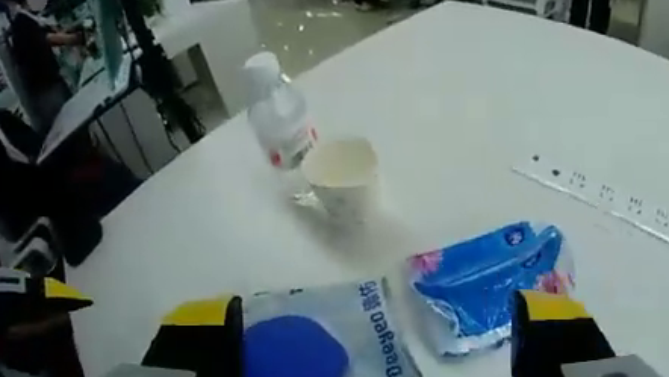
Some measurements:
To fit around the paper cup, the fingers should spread 6 centimeters.
